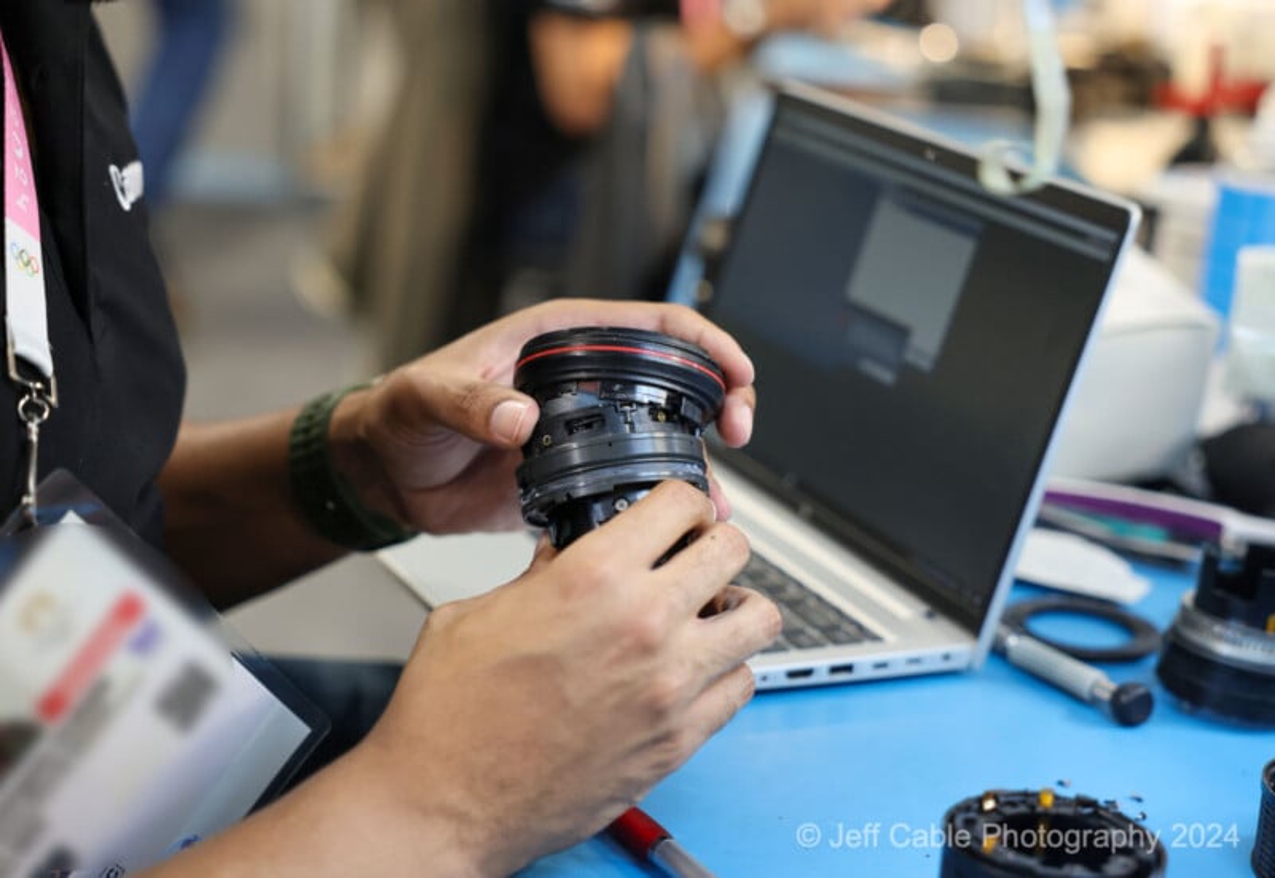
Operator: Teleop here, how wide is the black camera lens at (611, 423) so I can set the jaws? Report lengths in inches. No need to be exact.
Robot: About 4in
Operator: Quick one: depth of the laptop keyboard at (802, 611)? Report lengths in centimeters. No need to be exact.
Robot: About 112cm
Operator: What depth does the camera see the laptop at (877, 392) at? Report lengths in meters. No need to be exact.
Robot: About 1.18m
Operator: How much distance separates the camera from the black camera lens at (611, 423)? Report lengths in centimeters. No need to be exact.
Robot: About 93cm
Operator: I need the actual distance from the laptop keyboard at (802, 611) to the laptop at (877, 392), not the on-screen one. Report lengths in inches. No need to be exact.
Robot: About 5in
